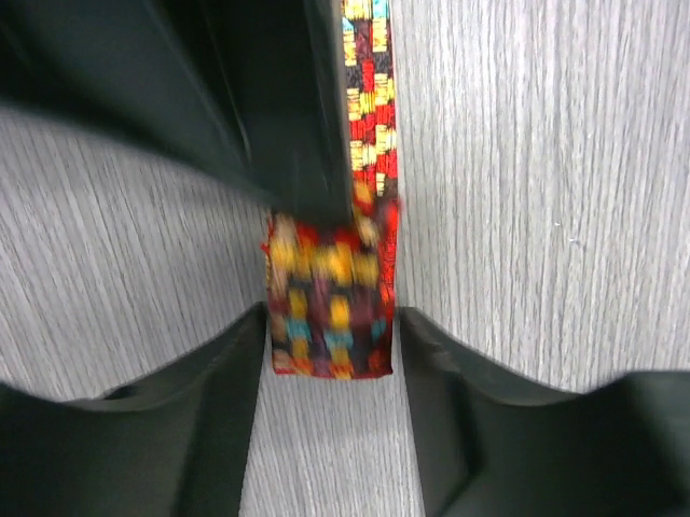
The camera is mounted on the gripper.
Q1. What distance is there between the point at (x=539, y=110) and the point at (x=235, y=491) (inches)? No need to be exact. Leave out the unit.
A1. 5

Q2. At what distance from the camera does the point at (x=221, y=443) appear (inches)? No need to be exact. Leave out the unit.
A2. 3

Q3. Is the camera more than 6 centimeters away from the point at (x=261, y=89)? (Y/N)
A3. Y.

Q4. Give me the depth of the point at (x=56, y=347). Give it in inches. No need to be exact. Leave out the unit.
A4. 6

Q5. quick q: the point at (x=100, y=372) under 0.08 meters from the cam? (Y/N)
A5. N.

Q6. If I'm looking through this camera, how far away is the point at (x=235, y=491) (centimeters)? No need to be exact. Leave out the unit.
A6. 9

